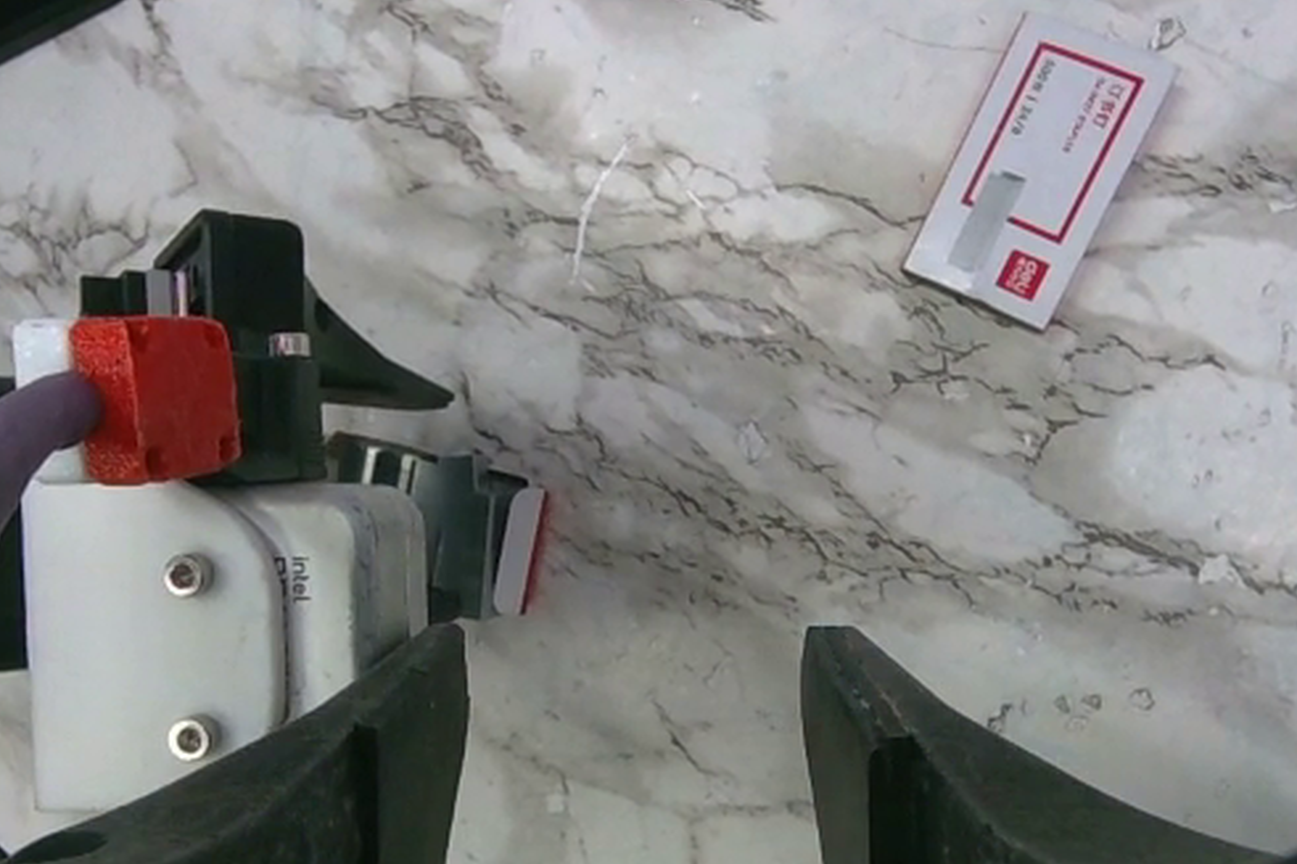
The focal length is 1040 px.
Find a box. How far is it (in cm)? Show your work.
Position in the image: (1073, 99)
Edge pixels: (977, 299), (1101, 41)
Size in pixels = √((1101 - 977)² + (299 - 41)²) = 286 px
Actual size ≈ 6.7 cm
Depth = focal length × actual size / size in pixels = 1040 × 6.7 / 286 = 24.4 cm
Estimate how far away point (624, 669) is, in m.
0.30
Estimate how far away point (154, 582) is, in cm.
12.6
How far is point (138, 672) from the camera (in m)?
0.13
